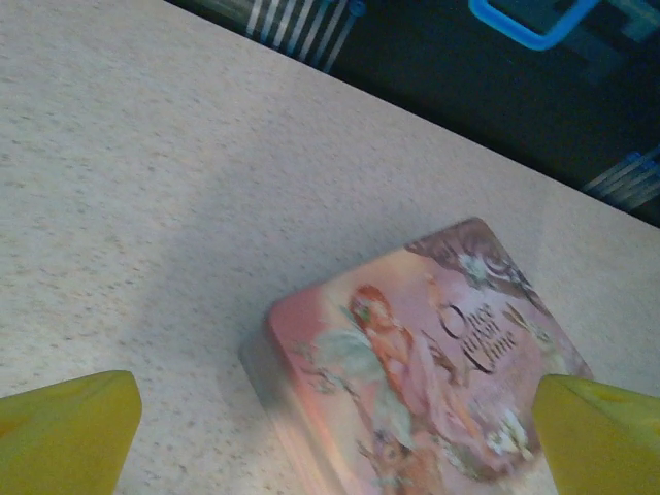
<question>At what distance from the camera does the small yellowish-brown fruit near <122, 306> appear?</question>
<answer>Not in view.</answer>
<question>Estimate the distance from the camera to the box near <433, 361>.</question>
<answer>278mm.</answer>
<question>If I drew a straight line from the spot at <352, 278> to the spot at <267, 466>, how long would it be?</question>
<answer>145mm.</answer>
